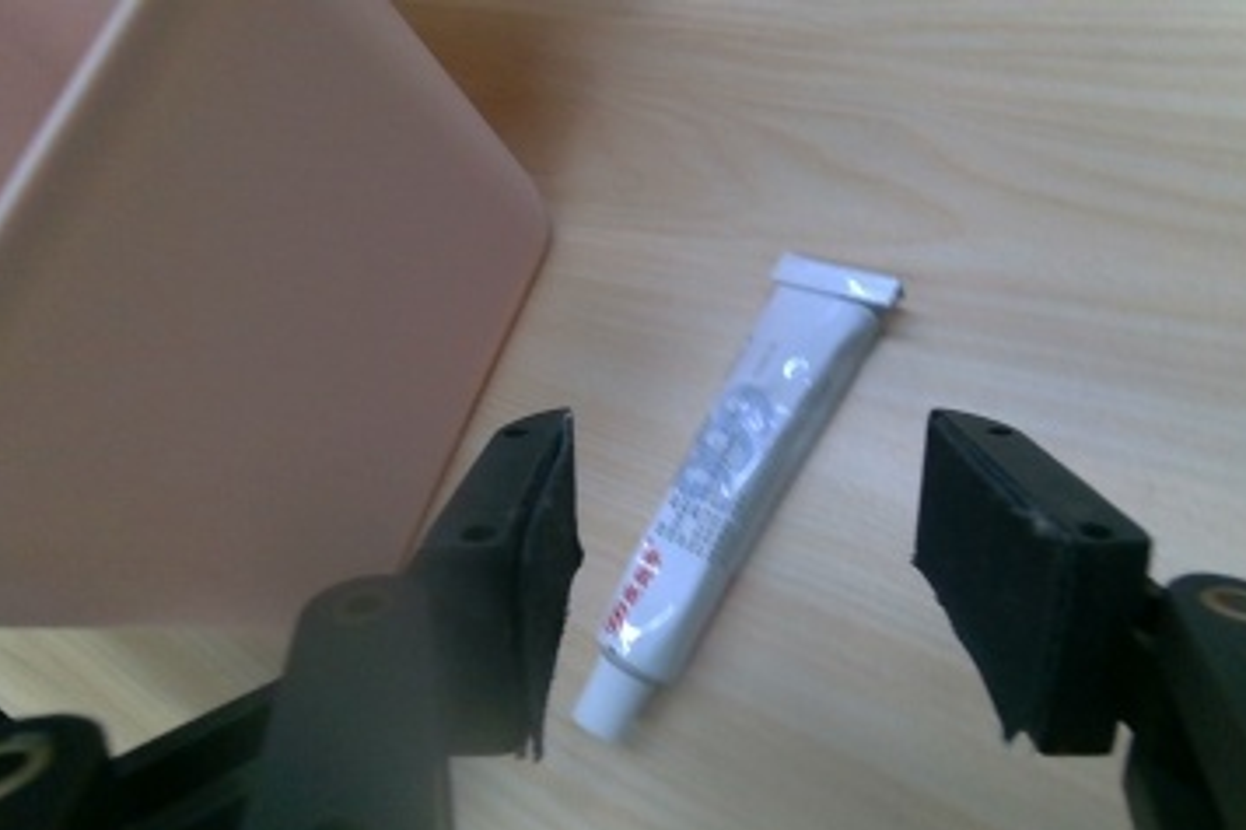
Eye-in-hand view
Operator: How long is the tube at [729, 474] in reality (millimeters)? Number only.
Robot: 130
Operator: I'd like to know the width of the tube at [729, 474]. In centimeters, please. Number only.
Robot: 2.5
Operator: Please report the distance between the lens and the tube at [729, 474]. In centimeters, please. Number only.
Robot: 18.3
